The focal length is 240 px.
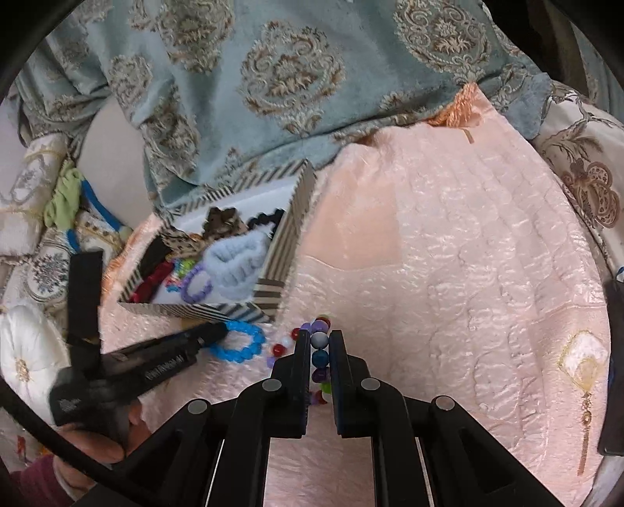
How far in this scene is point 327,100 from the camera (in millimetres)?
332

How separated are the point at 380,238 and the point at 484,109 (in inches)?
12.23

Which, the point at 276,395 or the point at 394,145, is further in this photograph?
the point at 394,145

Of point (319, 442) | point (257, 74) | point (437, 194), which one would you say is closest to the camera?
point (319, 442)

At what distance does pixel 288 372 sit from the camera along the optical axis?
0.294 ft

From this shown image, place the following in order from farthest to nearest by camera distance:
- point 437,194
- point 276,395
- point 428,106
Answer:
1. point 428,106
2. point 437,194
3. point 276,395

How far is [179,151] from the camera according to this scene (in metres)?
0.455

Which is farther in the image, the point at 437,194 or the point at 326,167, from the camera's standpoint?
the point at 326,167

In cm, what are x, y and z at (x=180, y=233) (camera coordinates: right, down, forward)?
(-19.1, -6.2, 30.2)

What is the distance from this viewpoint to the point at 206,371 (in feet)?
0.645

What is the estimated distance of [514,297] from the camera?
12.5 centimetres

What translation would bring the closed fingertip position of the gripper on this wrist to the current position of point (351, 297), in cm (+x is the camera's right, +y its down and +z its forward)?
(2.8, -2.1, 5.7)

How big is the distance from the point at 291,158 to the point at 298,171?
0.315 ft

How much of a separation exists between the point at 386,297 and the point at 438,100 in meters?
0.367

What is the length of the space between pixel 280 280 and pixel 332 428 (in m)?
0.134

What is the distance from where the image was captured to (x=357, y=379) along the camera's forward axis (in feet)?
0.275

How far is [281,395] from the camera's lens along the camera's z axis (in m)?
0.075

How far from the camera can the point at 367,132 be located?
1.004 ft

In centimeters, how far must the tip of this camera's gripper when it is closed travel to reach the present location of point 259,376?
7.2

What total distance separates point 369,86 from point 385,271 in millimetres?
329

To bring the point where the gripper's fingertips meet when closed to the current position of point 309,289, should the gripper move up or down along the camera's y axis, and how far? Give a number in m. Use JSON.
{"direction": "up", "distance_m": 0.026}

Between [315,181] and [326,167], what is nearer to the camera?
[315,181]

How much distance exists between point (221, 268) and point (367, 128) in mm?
288

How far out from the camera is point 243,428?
0.187 ft

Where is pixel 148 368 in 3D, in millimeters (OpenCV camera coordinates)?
(-100, 55, 112)

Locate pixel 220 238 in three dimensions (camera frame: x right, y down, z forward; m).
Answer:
(-0.122, -0.050, 0.291)

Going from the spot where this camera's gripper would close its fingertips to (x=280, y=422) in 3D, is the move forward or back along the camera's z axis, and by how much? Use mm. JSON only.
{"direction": "back", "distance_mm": 64}
